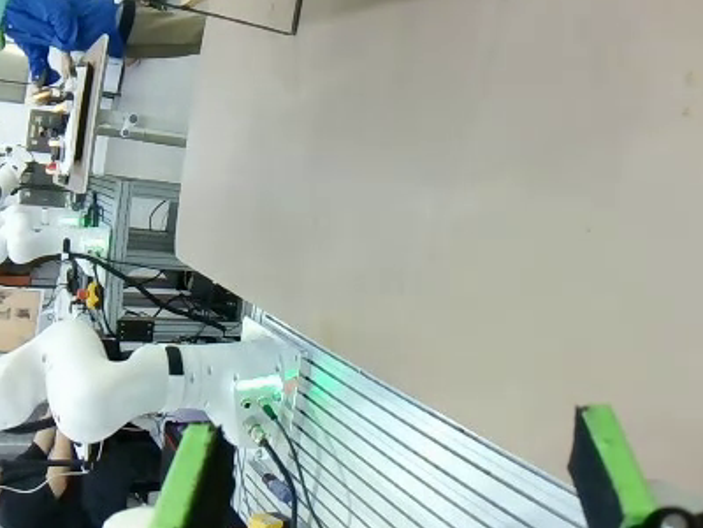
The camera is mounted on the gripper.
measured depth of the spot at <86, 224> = 254 cm
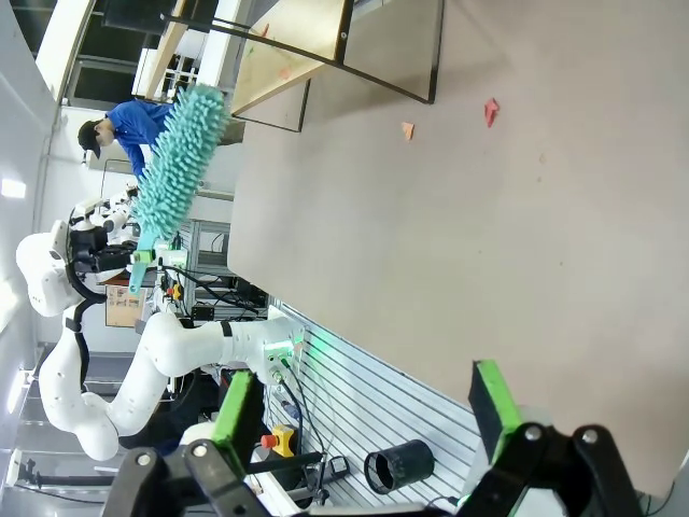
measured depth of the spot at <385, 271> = 56 cm
